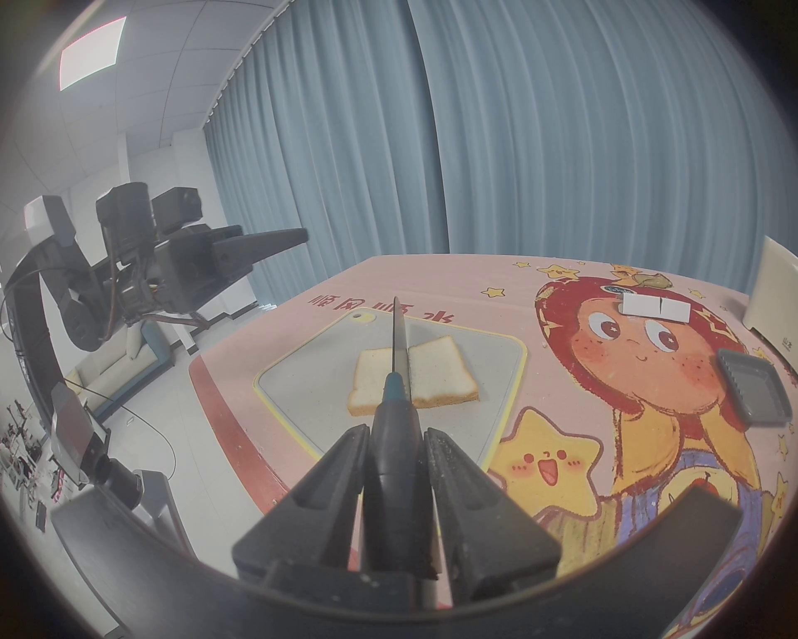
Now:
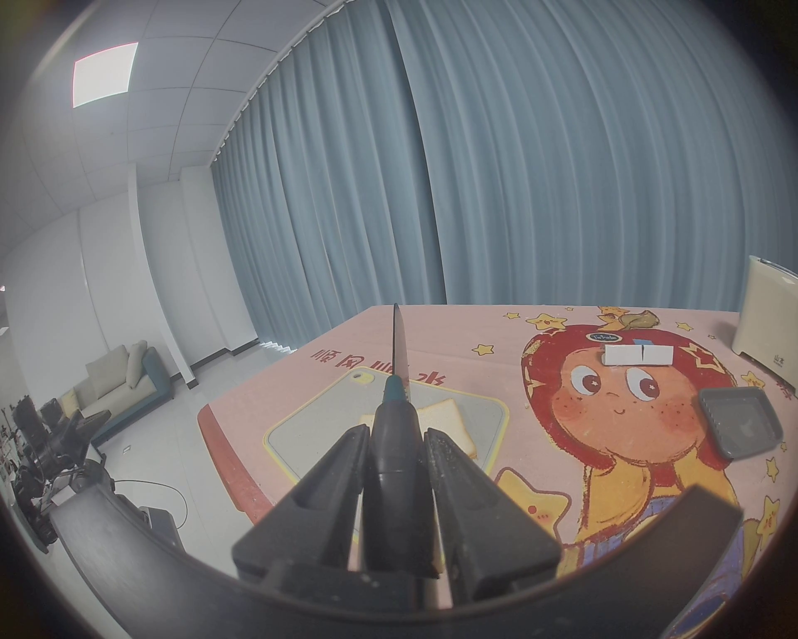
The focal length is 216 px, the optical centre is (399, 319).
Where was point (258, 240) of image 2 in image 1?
[254, 200]
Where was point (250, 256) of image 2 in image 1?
[247, 217]
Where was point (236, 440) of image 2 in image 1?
[225, 386]
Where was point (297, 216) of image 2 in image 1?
[294, 173]
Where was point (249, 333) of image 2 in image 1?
[247, 297]
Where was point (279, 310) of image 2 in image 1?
[277, 271]
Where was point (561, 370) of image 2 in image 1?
[578, 315]
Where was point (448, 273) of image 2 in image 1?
[452, 228]
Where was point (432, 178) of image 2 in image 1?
[439, 129]
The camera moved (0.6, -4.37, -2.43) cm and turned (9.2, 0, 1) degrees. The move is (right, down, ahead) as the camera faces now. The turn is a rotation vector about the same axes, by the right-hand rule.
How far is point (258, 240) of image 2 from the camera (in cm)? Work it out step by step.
In image 1: (254, 200)
Lens distortion: too large to triangulate
Depth ≈ 191.9 cm
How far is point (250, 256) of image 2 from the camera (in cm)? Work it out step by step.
In image 1: (247, 217)
Lens distortion: too large to triangulate
Depth ≈ 213.0 cm
